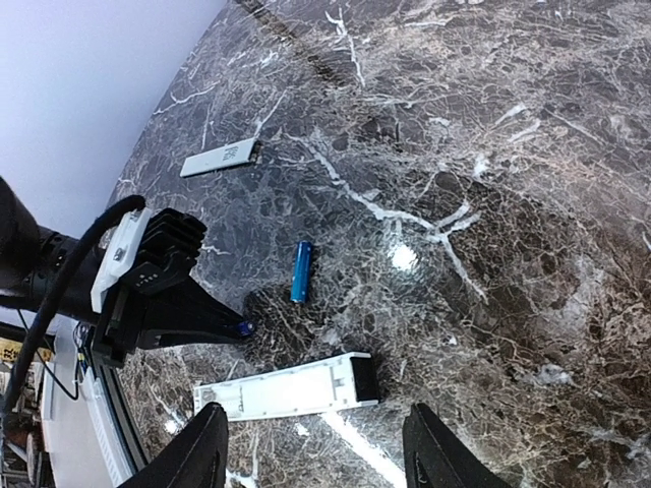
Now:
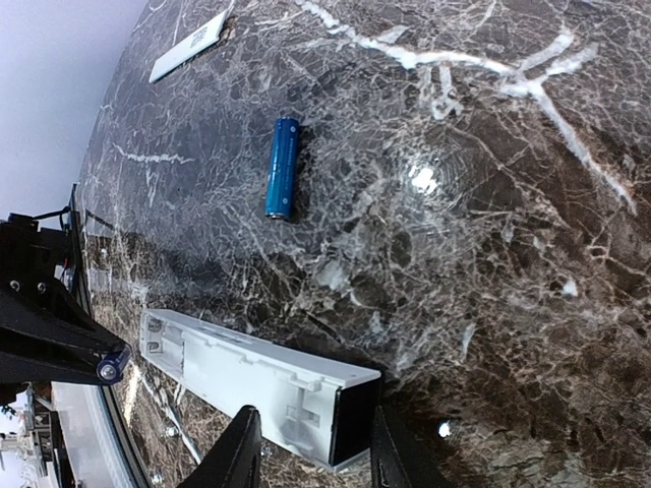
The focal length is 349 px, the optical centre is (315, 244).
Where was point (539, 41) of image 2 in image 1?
[450, 209]
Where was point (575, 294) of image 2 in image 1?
[455, 343]
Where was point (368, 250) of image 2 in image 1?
[351, 323]
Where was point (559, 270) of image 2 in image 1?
[447, 332]
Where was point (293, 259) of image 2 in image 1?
[307, 327]
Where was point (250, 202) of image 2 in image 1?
[277, 290]
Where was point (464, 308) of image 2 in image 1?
[400, 352]
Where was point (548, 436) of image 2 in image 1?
[446, 416]
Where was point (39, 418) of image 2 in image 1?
[7, 463]
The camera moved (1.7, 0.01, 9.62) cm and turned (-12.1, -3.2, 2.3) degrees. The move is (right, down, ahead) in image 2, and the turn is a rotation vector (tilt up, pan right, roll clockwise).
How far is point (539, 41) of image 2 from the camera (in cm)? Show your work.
Same point in image 1: (450, 209)
Lens distortion: too large to triangulate
Depth ≈ 7.9 cm
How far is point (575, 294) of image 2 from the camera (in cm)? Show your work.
Same point in image 1: (455, 343)
Lens distortion: too large to triangulate
Depth ≈ 7.0 cm
